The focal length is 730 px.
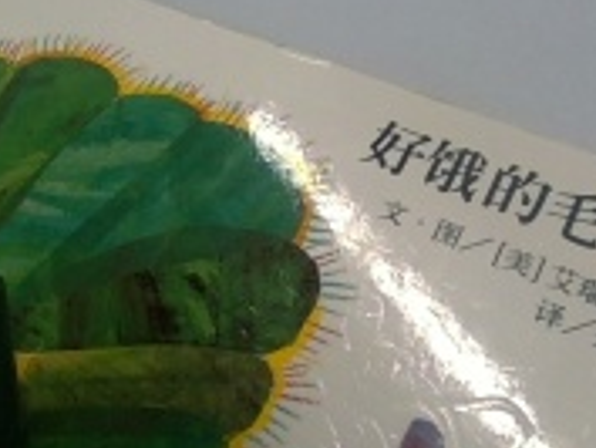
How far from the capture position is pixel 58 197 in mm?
113

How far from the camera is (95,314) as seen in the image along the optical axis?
10.3cm

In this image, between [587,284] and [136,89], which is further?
[136,89]

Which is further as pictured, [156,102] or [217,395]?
[156,102]

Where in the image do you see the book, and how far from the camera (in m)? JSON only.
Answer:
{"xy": [271, 301], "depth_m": 0.101}

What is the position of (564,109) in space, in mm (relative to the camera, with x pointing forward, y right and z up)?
(120, 43, 19)

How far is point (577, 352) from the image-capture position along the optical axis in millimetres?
94

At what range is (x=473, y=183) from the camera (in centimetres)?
10.8

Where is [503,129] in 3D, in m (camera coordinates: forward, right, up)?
(0.112, 0.031, 0.014)

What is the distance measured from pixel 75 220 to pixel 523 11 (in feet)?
0.276

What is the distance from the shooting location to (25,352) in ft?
0.331

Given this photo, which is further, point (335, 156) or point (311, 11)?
point (311, 11)

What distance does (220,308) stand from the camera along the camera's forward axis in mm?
101

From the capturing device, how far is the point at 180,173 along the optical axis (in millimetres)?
113

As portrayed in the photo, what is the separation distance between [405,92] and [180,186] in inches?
1.51

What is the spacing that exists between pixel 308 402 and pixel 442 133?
0.046 metres

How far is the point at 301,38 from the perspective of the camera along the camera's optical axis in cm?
13.5

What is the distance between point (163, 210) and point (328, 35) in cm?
4.8
